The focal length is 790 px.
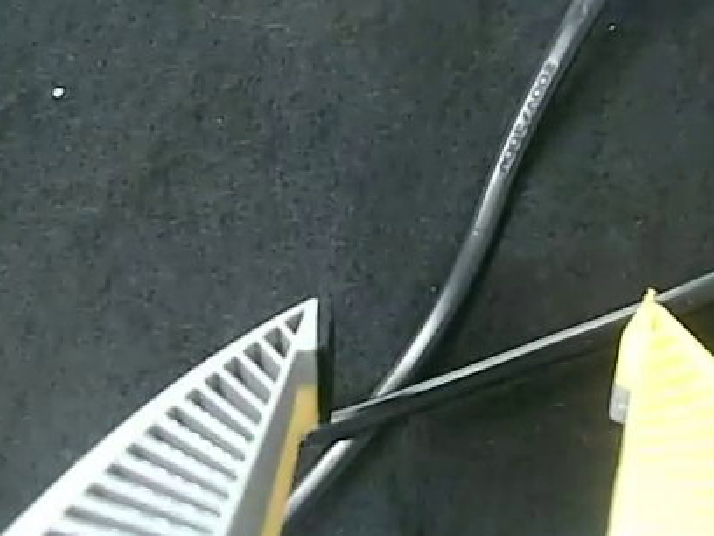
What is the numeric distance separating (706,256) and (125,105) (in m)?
0.11

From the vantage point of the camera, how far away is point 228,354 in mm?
111

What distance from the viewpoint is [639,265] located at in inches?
5.18

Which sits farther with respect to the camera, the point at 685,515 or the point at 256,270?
the point at 256,270

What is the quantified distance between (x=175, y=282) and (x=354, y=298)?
36 mm

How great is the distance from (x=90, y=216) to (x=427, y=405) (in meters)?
0.08

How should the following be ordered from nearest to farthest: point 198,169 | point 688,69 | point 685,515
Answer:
1. point 685,515
2. point 688,69
3. point 198,169

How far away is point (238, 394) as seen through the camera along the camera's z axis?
0.10 metres

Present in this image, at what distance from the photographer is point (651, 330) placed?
115 millimetres

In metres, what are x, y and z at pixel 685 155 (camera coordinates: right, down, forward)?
(0.054, -0.019, 0.130)

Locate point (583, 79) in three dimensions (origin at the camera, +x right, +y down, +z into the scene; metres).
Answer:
(0.039, -0.032, 0.134)

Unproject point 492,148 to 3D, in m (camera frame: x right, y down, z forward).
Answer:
(0.024, -0.021, 0.139)

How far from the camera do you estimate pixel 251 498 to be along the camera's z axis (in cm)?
9.4

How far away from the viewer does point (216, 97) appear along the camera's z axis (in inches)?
6.02

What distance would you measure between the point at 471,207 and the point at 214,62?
0.190ft

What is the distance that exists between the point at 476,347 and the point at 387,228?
1.03 inches

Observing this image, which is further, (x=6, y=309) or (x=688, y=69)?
(x=6, y=309)

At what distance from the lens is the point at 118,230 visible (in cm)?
15.7

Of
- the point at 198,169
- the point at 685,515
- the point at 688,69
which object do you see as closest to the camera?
the point at 685,515

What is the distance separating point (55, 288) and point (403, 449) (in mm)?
76

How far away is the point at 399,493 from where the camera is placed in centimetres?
14.1

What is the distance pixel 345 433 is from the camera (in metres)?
0.14

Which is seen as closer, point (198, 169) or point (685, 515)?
point (685, 515)
